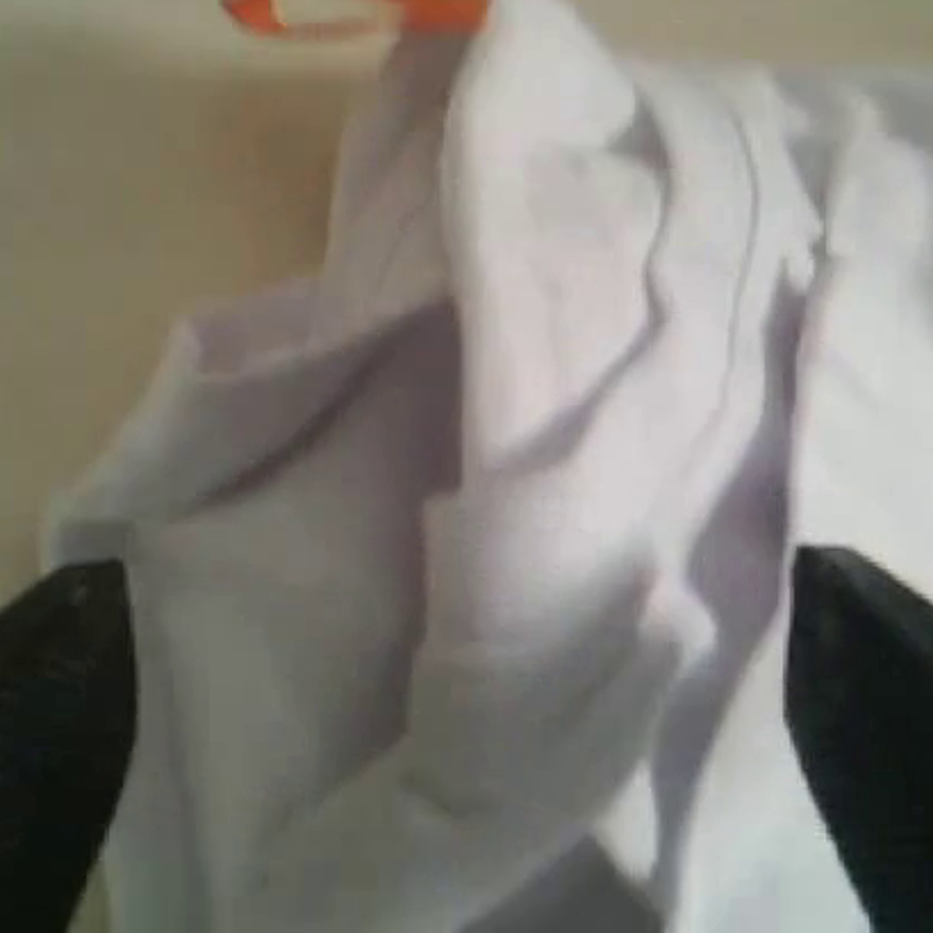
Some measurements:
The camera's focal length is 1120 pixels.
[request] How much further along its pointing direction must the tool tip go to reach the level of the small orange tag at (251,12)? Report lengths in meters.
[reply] 0.119 meters.
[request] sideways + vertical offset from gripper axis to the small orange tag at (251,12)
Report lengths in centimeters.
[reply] 3.8 centimeters left, 5.5 centimeters up.
